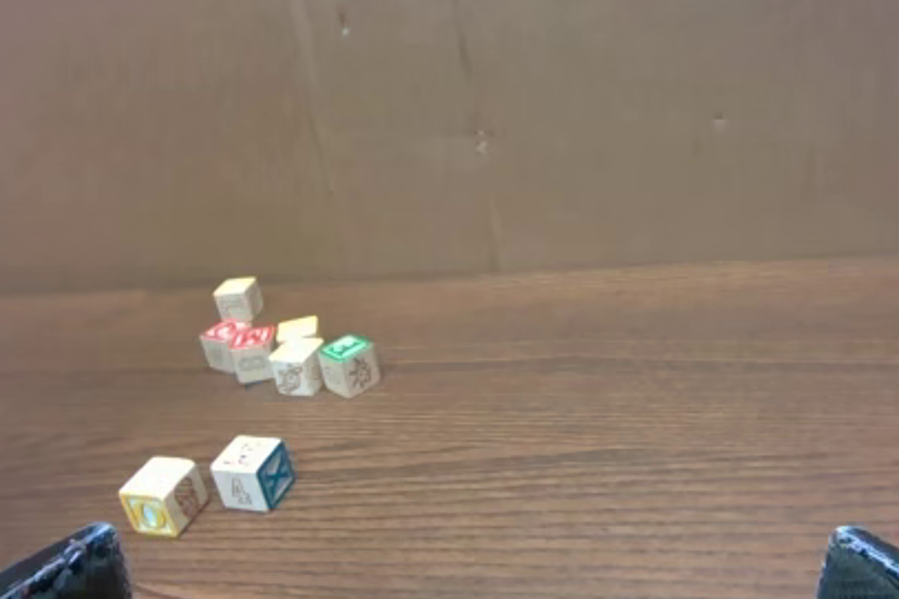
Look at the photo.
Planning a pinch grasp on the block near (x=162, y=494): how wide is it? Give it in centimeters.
About 4.8cm
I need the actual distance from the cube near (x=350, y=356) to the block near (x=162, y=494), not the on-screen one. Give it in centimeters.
About 15.0cm
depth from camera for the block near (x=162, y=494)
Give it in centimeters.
About 38.5cm
